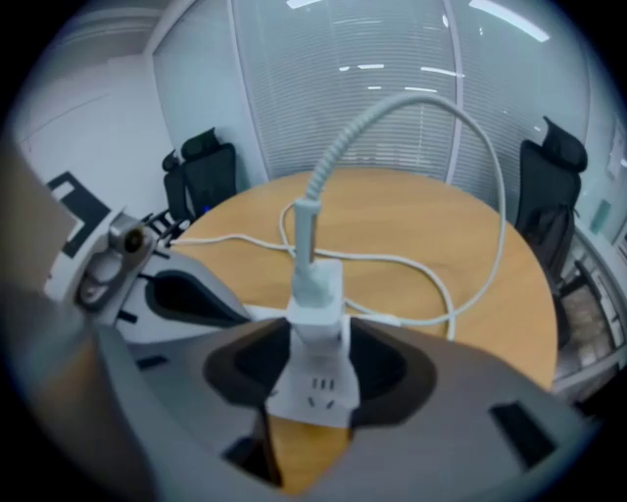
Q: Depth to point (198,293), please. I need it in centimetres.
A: 10.4 cm.
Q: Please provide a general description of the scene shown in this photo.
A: The photo shows a wide-angle view of an office-like room with a rounded, wood-coloured table and dark chairs around it. In the foreground, grey and black gripper fingers are positioned around white electrical items, with a white cable curving above and across the table. Glass partitions with blinds are visible in the background.
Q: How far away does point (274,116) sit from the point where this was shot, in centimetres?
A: 63.7 cm.
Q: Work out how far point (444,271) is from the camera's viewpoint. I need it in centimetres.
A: 17.2 cm.
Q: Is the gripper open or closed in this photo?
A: The gripper appears to be partly closed, with its fingers on either side of a white object.
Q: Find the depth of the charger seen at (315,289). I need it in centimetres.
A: 6.9 cm.
